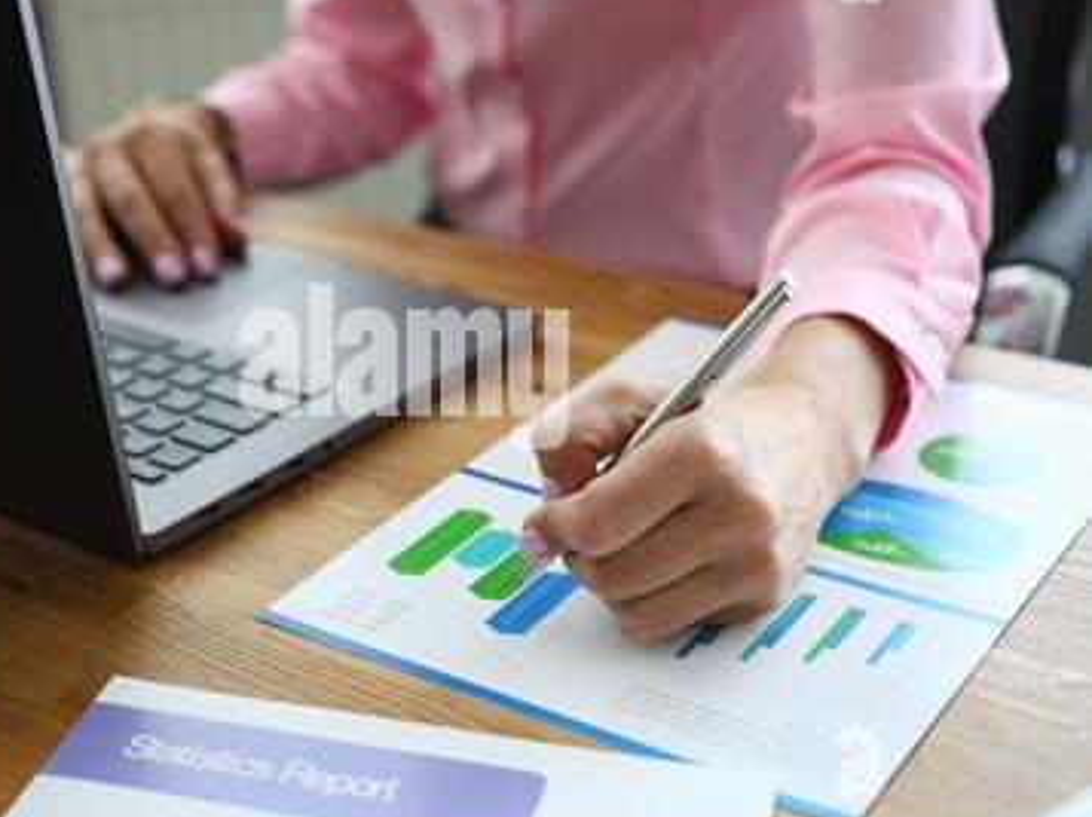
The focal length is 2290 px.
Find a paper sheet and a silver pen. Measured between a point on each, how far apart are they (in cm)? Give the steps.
Paper sheet: pixel (353, 775), depth ≈ 72.0 cm
Silver pen: pixel (695, 384), depth ≈ 78.0 cm
Gap across the image ≈ 16.9 cm
Depth gap = 78.0 - 72.0 = 6.0 cm
Straight-line distance = √(gap across the image² + depth gap²) = √(16.9² + 6.0²) = 17.9 cm
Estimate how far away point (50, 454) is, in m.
0.82
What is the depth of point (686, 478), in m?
0.76
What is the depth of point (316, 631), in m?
0.79
